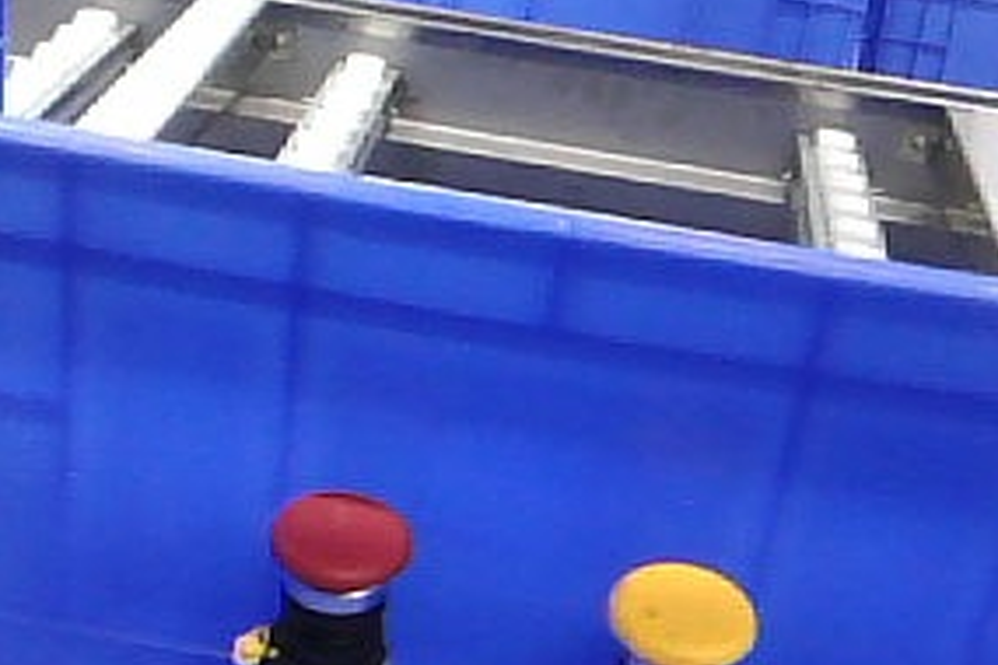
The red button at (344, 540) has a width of 35 mm.
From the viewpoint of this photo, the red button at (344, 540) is 437 mm away.
